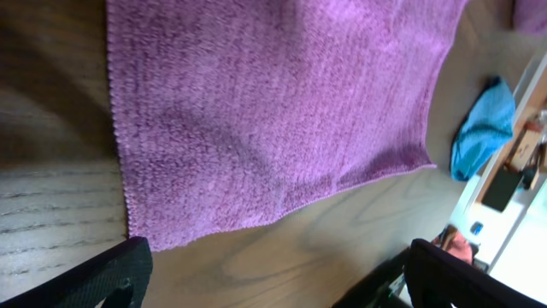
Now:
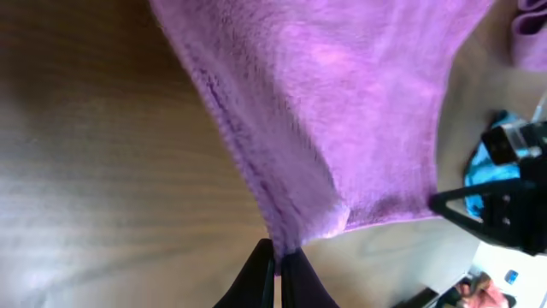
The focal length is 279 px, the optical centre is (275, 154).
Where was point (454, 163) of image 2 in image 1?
[444, 132]
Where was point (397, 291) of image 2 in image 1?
[383, 253]
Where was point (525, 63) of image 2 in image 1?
[525, 27]
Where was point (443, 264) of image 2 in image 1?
[425, 225]
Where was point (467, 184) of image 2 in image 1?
[454, 151]
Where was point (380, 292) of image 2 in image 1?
[371, 253]
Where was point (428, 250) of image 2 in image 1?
[414, 214]
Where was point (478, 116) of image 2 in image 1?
[472, 83]
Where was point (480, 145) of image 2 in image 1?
[471, 111]
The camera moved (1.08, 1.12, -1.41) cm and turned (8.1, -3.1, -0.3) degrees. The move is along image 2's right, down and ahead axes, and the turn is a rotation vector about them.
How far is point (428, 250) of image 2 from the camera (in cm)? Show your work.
In image 1: (414, 214)
Lens distortion: small
Without the rotation = (414, 214) rotated by (-8.1, 3.1, 0.3) degrees = (439, 260)
Shift in x = 439 - 428 = 11 px
Pixels from centre = 439 - 275 = 164 px
Depth = (focal length × move right - pixels from centre × move ahead) / shift = (279 × 1.08 - 164 × (-1.41)) / 11 = (301.32 - (-231.24)) / 11 = 532.56 / 11 = 48.4 cm
